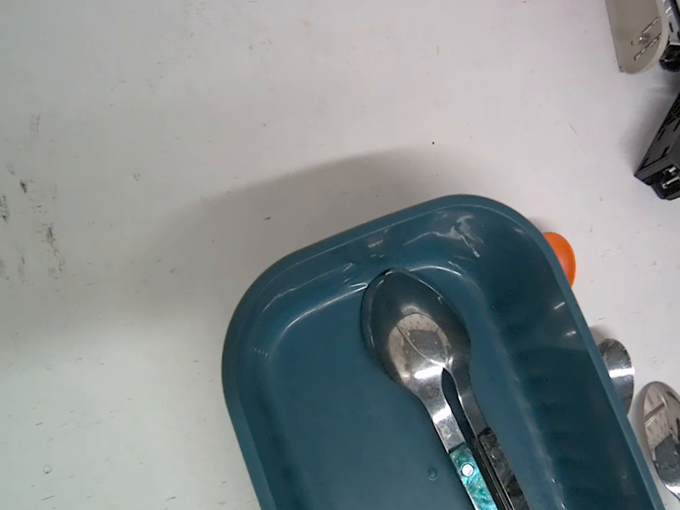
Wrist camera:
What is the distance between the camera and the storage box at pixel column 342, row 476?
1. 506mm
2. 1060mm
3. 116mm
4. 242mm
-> 4
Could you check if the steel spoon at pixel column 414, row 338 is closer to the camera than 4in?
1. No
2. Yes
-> 1
